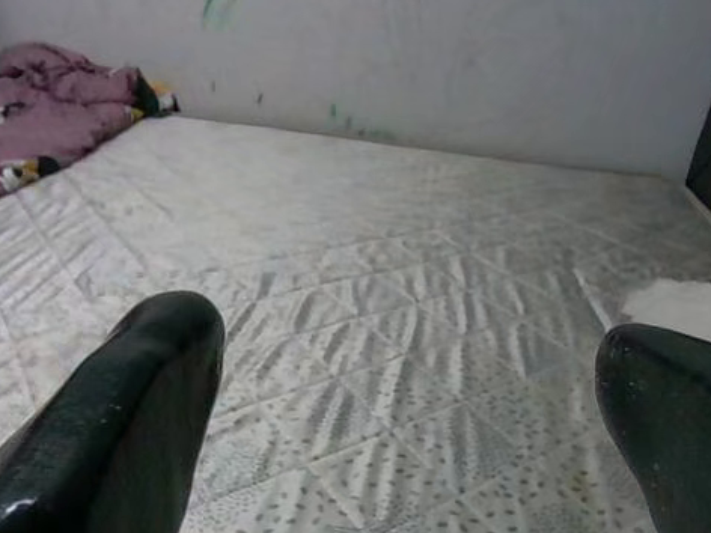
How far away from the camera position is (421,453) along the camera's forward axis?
0.600 metres

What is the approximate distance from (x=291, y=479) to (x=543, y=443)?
26.6 cm

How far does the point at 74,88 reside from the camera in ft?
5.009

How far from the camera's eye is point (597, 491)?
22.59 inches

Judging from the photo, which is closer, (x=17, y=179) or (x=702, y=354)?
(x=702, y=354)

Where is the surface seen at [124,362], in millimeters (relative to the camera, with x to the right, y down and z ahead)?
(-28, 12, 74)

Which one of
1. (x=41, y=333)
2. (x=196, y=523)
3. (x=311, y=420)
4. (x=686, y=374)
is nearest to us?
(x=686, y=374)

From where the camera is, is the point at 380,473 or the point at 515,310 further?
the point at 515,310

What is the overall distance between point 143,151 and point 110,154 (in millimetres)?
69

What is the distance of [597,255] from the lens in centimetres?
105.3

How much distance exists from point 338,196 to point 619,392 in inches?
44.21

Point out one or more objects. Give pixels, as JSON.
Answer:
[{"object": "white wall", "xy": [419, 26]}]

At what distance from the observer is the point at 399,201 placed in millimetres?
1204

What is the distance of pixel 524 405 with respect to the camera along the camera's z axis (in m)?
0.678

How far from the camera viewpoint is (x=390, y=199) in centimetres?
120.9

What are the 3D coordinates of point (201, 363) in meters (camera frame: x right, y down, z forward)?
(-0.023, 0.015, 0.093)

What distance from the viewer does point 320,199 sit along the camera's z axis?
1179mm

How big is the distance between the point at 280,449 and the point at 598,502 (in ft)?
1.015
